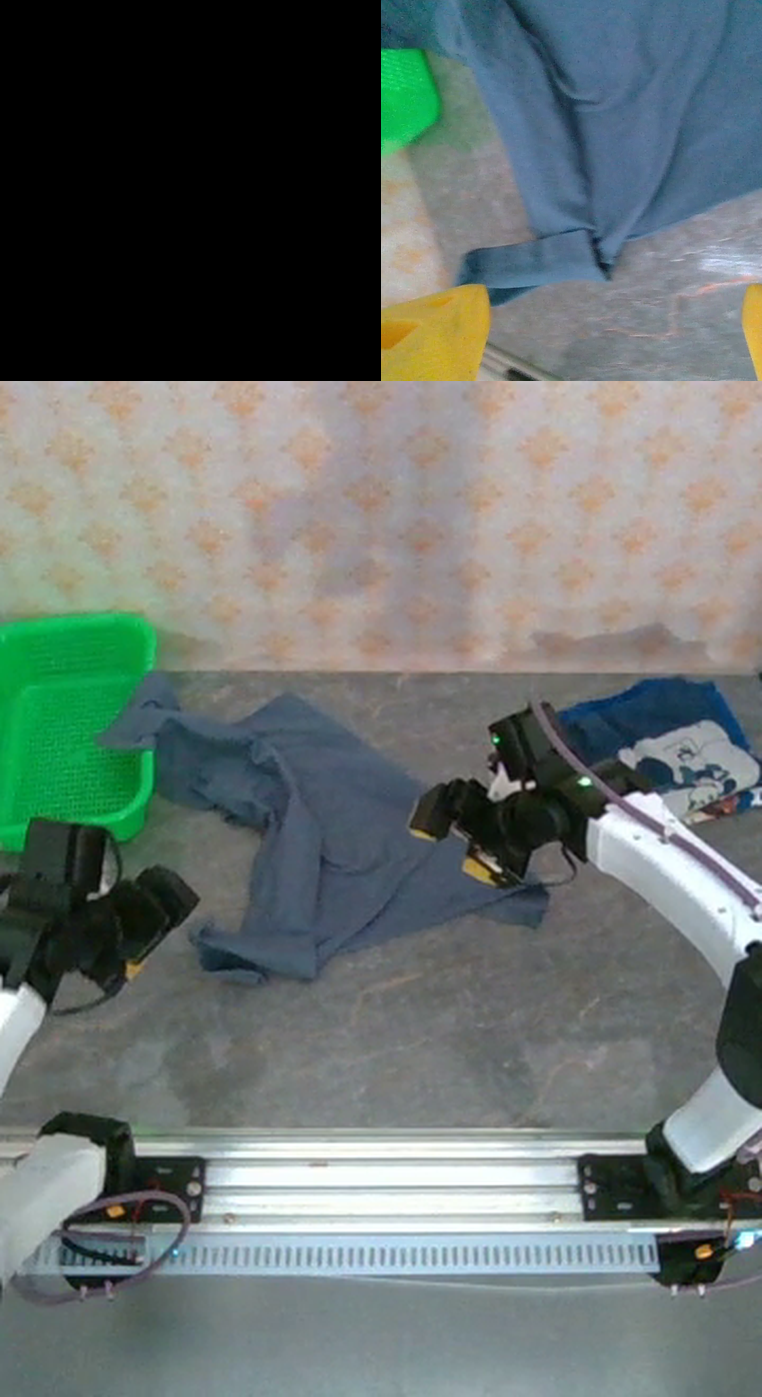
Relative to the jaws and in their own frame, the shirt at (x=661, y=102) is three centimetres to the right, one centimetre up and seventeen centimetres forward.
